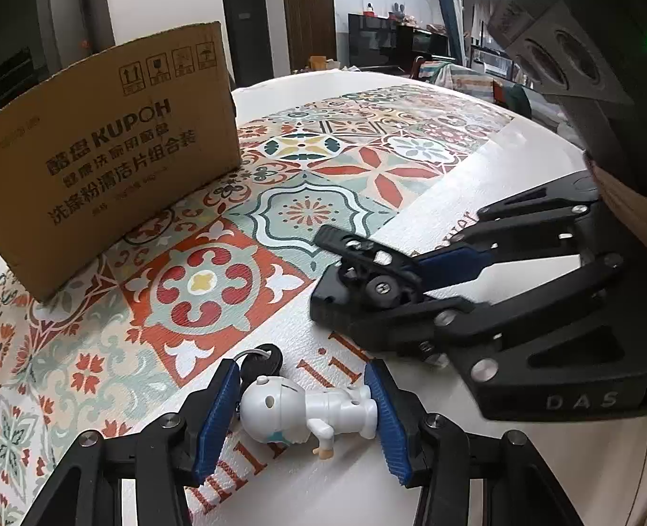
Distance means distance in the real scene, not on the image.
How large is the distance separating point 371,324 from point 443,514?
0.078m

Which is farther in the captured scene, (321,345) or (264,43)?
(264,43)

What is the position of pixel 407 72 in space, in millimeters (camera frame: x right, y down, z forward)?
(1141, -2533, 3137)

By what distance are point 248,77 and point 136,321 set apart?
3542 mm

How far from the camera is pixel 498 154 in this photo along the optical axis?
318 mm

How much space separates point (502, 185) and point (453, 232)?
0.418ft

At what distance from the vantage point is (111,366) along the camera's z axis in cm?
12.1

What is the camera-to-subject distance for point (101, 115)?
137 millimetres

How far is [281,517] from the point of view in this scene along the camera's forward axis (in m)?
0.078

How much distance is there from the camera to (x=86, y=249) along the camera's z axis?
0.172 m

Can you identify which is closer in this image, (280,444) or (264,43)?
(280,444)

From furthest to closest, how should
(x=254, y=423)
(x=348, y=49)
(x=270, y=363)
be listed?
(x=348, y=49)
(x=270, y=363)
(x=254, y=423)

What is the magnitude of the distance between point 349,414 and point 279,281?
0.298 feet

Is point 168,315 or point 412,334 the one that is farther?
point 168,315

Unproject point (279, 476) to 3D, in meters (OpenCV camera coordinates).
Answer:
(-0.016, 0.083, 0.091)

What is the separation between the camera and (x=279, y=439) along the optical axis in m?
0.089

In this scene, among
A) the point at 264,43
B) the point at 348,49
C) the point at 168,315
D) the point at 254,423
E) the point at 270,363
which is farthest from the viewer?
the point at 348,49

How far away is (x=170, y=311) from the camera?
14.9 cm

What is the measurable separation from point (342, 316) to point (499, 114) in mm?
654

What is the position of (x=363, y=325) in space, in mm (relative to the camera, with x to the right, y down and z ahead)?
(16, 25, 114)

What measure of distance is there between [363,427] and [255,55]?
3436 millimetres

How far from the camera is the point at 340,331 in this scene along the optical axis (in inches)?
5.12

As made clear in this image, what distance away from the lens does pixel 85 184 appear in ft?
0.492
